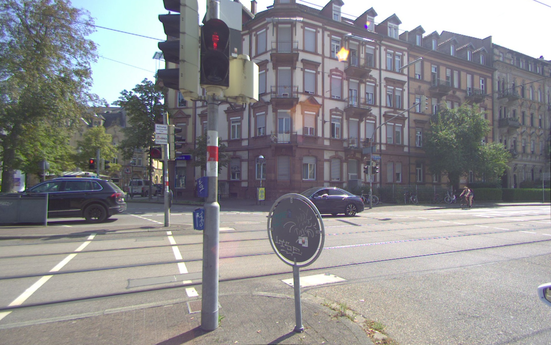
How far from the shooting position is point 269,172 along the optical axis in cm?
2421

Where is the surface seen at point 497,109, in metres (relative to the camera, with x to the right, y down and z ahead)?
(28.91, -8.20, 37.11)

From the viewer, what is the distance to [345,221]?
11.6m

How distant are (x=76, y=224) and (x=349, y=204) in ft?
38.1

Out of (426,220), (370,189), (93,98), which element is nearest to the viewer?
(426,220)

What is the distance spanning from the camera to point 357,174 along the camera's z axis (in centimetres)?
2718

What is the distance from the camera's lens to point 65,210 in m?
10.2

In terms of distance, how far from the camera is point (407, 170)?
29.9 metres

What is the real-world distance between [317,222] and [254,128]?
15828 millimetres

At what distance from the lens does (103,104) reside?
19037 millimetres

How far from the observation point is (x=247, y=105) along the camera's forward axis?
294 cm

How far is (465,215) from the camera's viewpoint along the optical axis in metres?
14.3

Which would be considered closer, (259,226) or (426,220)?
(259,226)

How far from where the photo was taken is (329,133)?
94.4 feet

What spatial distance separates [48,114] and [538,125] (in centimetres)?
5654

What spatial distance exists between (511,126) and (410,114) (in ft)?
56.1

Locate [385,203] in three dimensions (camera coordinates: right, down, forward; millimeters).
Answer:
(8613, 2186, 22483)

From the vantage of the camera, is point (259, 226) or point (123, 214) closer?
point (259, 226)

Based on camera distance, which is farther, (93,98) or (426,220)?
(93,98)

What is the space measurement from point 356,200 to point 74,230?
38.1 ft

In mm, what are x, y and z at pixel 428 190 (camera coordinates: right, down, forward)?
(13224, 1365, 24730)

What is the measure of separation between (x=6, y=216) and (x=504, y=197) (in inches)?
1466

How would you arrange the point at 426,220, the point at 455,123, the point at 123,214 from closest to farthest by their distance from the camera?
the point at 123,214 < the point at 426,220 < the point at 455,123
